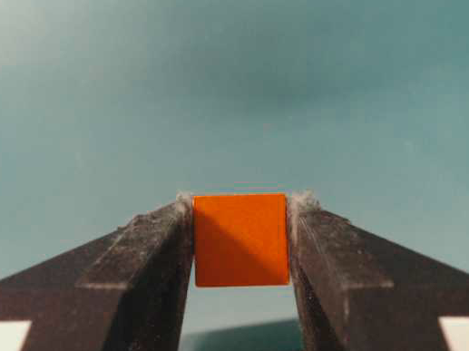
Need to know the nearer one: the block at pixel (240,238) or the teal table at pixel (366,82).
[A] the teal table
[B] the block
[B] the block
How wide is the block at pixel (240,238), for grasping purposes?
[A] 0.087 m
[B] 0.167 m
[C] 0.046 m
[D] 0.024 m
[D] 0.024 m
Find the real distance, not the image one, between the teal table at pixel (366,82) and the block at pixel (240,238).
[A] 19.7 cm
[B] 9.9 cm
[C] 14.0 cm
[A] 19.7 cm
